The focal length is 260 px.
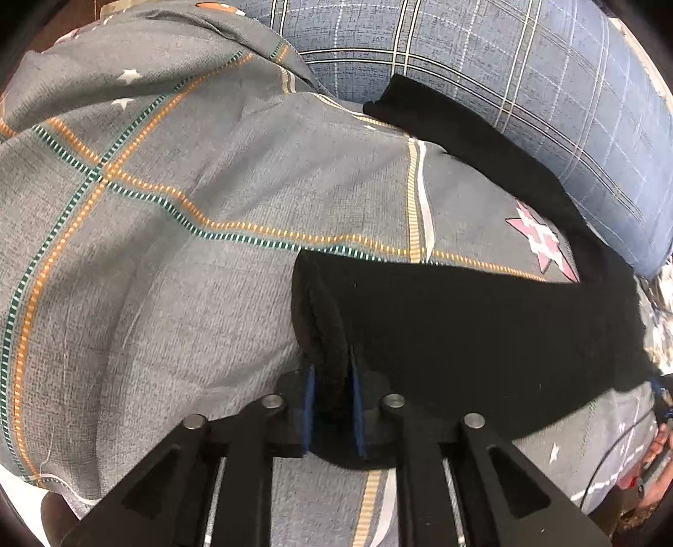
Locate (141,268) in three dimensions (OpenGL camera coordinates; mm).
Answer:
(-108, 8, -115)

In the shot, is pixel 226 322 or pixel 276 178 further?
pixel 276 178

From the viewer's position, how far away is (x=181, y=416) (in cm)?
9.9

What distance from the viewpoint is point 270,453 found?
6.2 centimetres

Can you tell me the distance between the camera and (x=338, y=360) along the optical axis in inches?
4.37

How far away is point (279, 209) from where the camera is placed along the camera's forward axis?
16.5 centimetres

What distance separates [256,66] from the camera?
0.545 ft

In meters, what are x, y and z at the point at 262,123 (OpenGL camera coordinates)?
(-0.065, 0.141, -0.192)

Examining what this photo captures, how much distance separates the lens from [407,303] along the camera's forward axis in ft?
0.470

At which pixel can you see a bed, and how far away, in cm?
(168,294), 12.6 cm

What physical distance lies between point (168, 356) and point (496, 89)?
43.0cm

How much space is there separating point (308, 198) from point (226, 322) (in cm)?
10.0

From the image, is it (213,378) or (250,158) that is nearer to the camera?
(213,378)

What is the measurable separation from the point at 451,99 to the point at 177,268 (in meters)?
0.347

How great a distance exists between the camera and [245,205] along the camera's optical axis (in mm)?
162

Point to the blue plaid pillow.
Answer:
[504,84]

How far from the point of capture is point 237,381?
113 mm

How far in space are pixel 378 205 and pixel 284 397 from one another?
14.4 centimetres

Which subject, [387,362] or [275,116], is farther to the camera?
[275,116]
